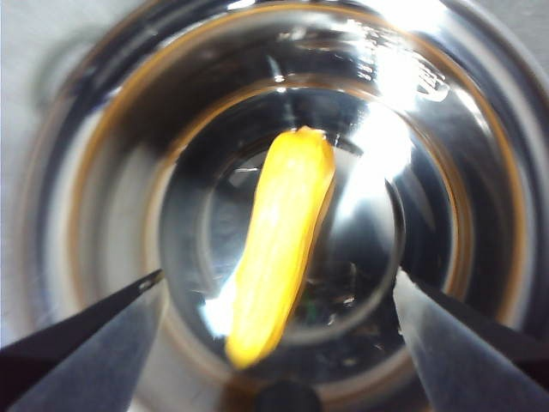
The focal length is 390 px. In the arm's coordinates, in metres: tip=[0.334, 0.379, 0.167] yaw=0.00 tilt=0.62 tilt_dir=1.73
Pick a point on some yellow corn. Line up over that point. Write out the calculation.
Yellow corn: at (279, 245)
Spot straight below the gripper: (294, 285)
Error right in the picture ≈ -0.007 m
Error up in the picture ≈ 0.020 m
Picture right, in the arm's axes = (cos(yaw), sin(yaw)) = (cos(0.00), sin(0.00)) = (1.000, 0.000)
Picture up, in the arm's axes = (-sin(yaw), cos(yaw)) = (0.000, 1.000)
Move = error right · picture right + error up · picture up = -0.007 · (1.000, 0.000) + 0.020 · (0.000, 1.000) = (-0.007, 0.020) m
Target = tip + move = (0.334, 0.379) + (-0.007, 0.020) = (0.327, 0.399) m
Distance to move = √((-0.007)² + 0.020²) = 0.021 m
Lined up already (within 0.02 m)? 0.021 ≥ 0.02, so no
